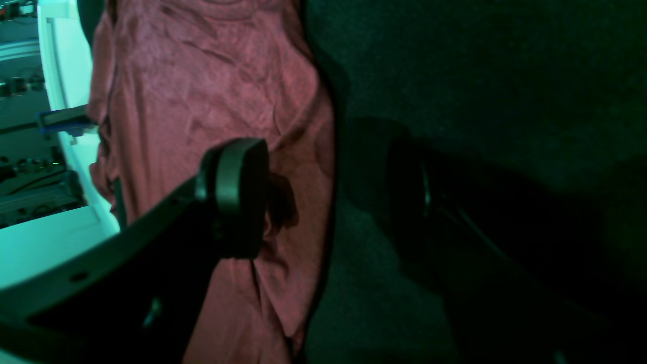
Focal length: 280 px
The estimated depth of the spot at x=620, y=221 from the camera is 6.9 centimeters.
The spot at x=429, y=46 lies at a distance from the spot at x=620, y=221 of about 7.0 centimeters.
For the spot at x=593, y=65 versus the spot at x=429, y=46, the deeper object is the spot at x=429, y=46.
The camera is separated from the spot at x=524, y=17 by 7.0 centimeters.
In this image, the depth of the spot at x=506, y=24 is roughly 7.3 centimeters.
